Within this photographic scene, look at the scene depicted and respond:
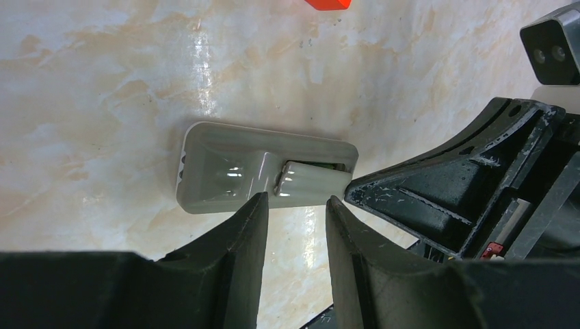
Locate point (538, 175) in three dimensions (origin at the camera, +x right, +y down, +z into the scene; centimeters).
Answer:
(13.6, 0.6, 16.3)

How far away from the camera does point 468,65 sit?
0.33 meters

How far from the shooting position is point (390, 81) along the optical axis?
25.1 centimetres

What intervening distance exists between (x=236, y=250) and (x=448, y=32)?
300 millimetres

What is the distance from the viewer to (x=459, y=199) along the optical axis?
0.19 metres

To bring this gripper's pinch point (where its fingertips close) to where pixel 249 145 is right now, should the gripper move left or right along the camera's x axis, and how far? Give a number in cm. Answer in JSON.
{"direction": "left", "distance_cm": 2.5}

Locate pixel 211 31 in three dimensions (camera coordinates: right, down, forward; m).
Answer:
(-0.041, -0.066, 0.146)

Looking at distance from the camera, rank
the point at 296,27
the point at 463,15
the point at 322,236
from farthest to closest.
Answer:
1. the point at 463,15
2. the point at 322,236
3. the point at 296,27

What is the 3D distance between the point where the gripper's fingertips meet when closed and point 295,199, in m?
0.04

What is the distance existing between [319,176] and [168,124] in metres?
0.10

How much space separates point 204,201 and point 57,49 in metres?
0.09

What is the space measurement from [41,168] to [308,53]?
150 millimetres

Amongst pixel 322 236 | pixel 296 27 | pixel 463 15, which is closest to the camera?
pixel 296 27

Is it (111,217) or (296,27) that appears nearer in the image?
(111,217)

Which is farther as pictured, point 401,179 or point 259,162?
point 401,179

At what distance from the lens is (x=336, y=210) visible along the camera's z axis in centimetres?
11.8

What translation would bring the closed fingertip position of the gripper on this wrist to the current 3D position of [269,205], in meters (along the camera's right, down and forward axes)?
(-0.016, 0.006, 0.036)

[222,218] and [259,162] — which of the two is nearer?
[259,162]

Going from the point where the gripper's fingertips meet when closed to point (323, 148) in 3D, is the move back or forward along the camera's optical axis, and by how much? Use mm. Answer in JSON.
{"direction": "forward", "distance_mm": 50}

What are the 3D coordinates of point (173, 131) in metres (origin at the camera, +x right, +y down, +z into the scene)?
(-0.062, -0.017, 0.151)

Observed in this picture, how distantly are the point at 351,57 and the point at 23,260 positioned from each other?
21.2 cm

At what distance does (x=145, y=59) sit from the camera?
0.13m

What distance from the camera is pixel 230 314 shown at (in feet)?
0.21

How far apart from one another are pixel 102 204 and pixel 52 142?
36 mm

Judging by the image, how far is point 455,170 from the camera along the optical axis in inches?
7.17

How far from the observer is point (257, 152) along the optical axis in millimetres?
166

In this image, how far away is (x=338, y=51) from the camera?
20.2 centimetres
